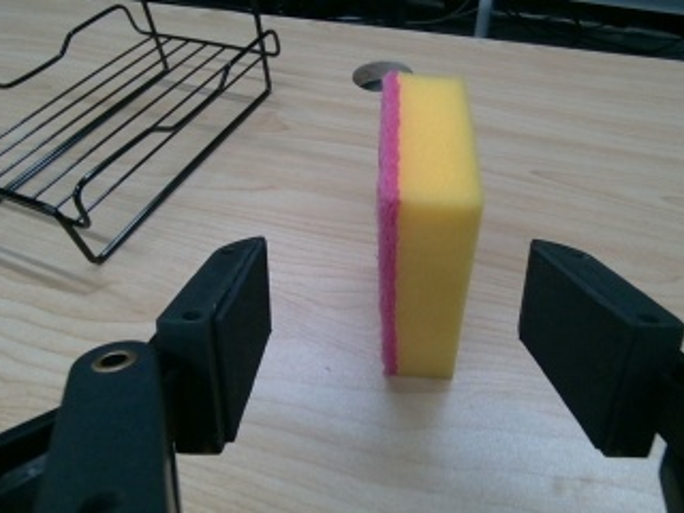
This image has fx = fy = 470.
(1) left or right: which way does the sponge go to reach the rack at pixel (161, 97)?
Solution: Left.
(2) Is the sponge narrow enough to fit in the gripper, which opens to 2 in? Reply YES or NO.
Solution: YES.
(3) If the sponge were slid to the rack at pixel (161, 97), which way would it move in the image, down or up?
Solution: Up.
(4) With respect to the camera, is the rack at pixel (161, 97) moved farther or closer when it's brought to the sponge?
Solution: Closer.
